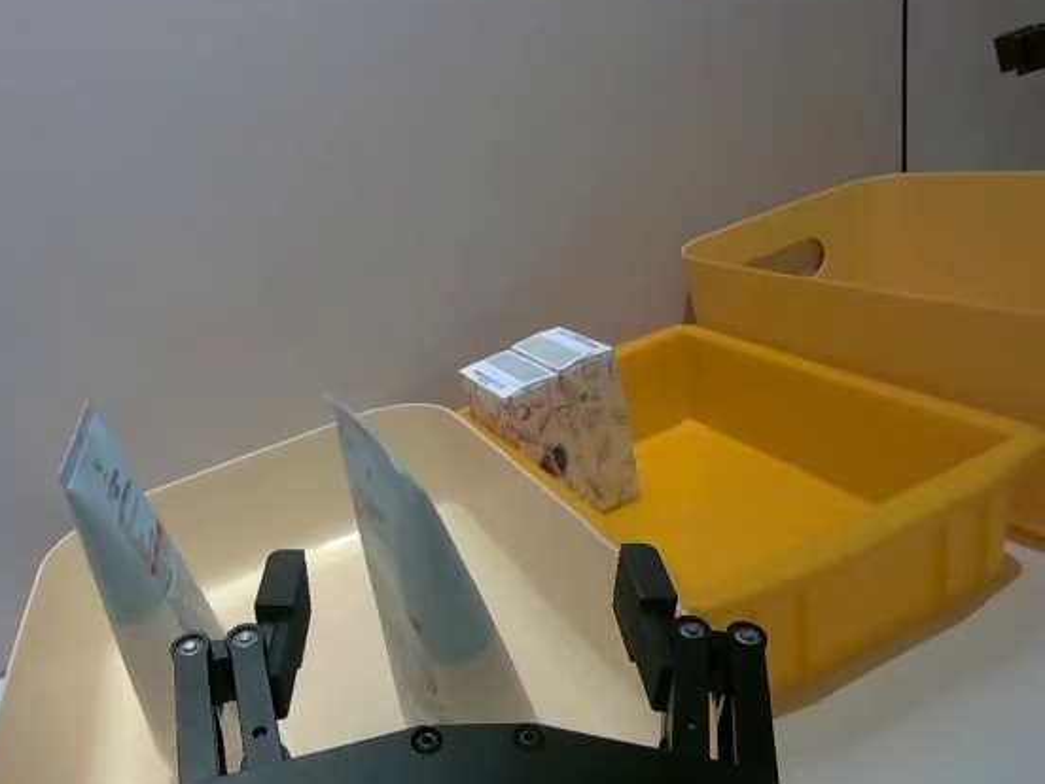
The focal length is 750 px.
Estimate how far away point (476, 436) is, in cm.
42.1
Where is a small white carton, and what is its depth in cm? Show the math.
Pixel: (580, 360)
Edges: (554, 328), (627, 501)
Size in the image = sqrt((627 - 554)^2 + (501 - 328)^2) = 188 px
Real size ≈ 11.2 cm
Distance = focal length * real size / size in the image = 750 * 11.2 / 188 = 44.7 cm
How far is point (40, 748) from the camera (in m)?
0.312
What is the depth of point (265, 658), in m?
0.155
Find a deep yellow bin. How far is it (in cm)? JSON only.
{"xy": [824, 504], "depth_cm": 40.9}
